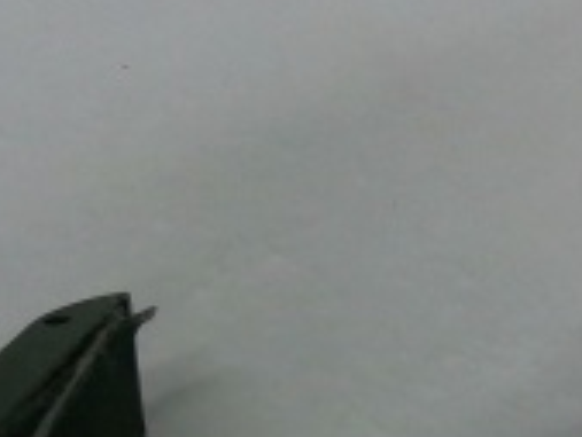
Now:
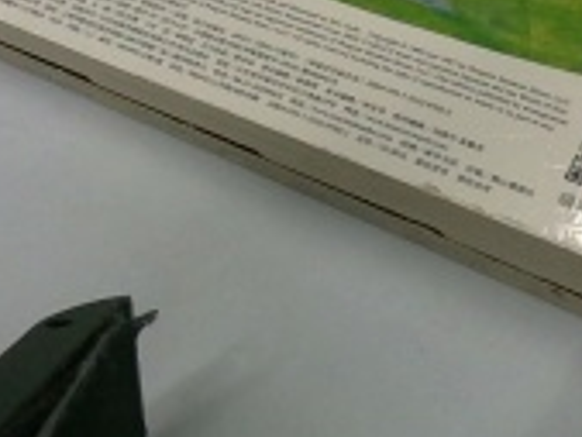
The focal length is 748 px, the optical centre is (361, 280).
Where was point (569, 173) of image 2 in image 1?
out of view
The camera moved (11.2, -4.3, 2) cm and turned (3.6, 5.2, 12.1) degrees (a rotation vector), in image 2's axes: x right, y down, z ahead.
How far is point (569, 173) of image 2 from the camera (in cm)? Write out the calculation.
In image 1: out of view, so can't triangulate
Estimated depth ≈ 10.1 cm
